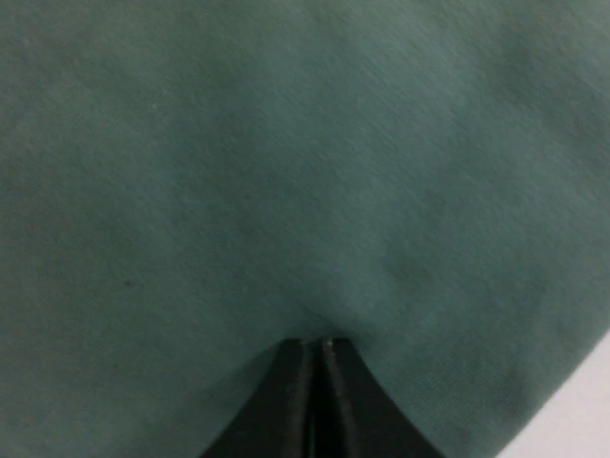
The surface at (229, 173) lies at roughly 11.2 cm from the camera.
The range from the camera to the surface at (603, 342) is 12.7 cm.
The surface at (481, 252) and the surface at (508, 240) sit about 0.6 cm from each other.
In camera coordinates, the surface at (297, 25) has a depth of 10.8 cm.
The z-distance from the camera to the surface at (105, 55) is 10.8 cm.
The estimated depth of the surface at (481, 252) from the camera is 11.2 cm.
